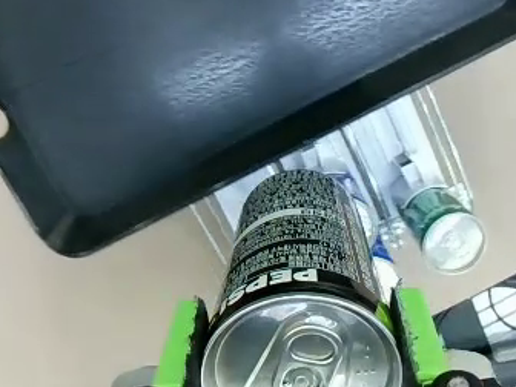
breadth of the green can seen at (x=450, y=235) = 5 cm
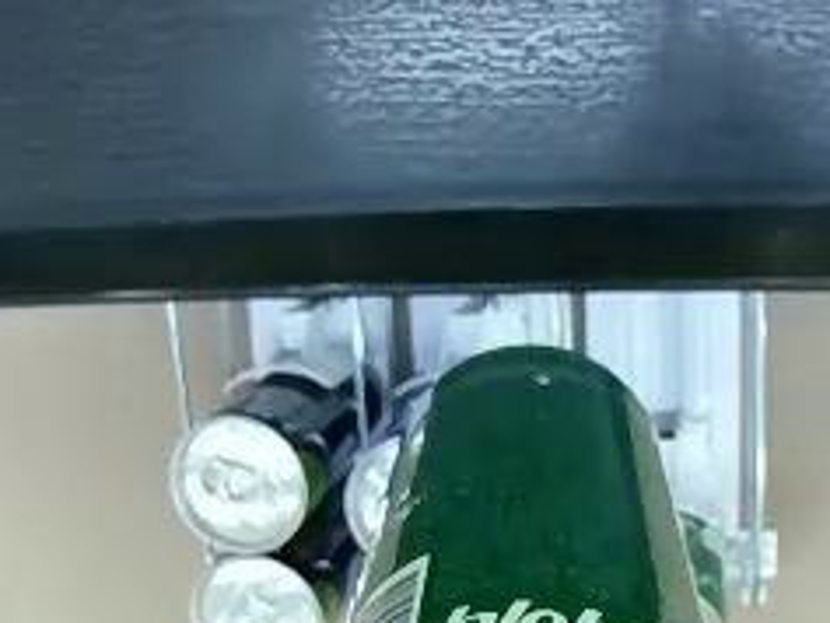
breadth of the can seen at (x=253, y=470) = 4 cm
